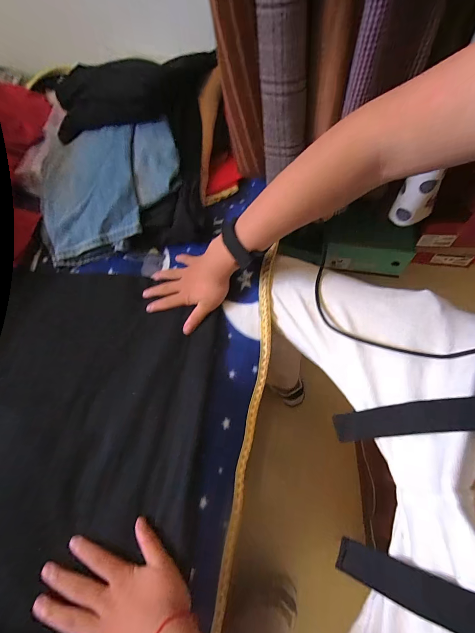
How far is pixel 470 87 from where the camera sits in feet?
0.595

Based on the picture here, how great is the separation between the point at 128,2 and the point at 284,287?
0.770 m

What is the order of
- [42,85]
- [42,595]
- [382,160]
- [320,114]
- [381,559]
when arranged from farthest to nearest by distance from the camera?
[42,85], [320,114], [42,595], [381,559], [382,160]

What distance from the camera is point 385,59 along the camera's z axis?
0.327 metres

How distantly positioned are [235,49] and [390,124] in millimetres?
254

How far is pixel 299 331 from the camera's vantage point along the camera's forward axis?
42.1 cm

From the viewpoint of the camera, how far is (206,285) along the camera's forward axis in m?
0.421

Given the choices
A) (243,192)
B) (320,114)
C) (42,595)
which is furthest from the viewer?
(243,192)

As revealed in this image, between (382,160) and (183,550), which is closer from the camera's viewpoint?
(382,160)

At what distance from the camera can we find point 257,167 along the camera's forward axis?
1.587 ft

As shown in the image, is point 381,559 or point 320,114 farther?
point 320,114

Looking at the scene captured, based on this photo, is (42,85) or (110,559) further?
(42,85)

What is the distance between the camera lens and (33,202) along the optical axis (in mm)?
622

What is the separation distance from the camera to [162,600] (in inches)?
10.95

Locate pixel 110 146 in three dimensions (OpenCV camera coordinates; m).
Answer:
(-0.226, -0.302, 0.512)

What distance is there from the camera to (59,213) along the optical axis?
0.541 meters

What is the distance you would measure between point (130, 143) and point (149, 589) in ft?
2.053

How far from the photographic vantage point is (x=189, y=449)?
418mm

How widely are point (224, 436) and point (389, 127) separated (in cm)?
40.2

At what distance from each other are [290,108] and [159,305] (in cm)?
34.4

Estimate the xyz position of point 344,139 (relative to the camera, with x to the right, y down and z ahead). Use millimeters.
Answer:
(91, -151, 246)

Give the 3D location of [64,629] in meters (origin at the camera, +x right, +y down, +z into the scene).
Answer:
(-0.175, 0.317, 0.291)

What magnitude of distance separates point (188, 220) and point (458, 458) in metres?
0.476
